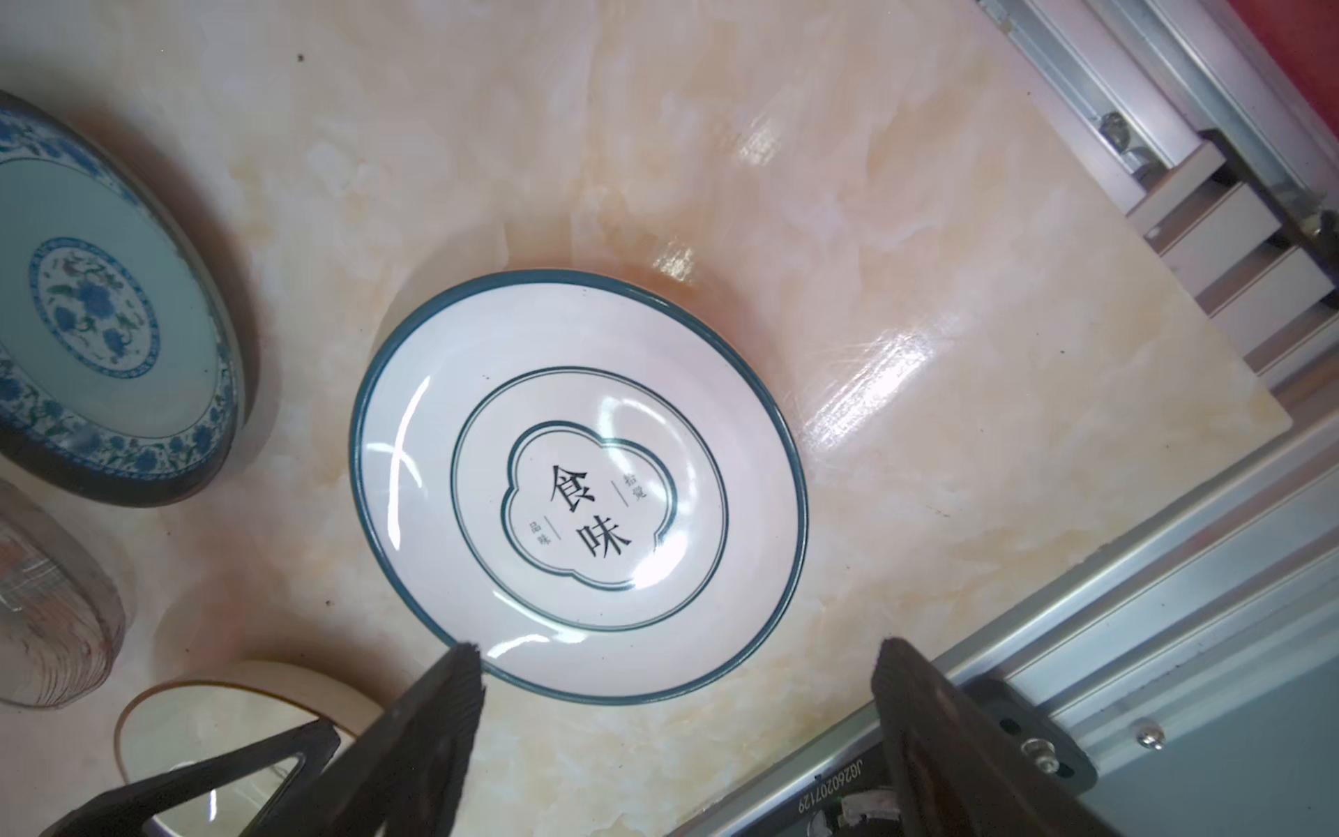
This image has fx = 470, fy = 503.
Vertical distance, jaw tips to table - 9.8 cm
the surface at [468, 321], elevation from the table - 1.6 cm
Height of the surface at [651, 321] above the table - 1.5 cm
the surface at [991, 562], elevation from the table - 0.0 cm
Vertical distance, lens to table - 16.7 cm
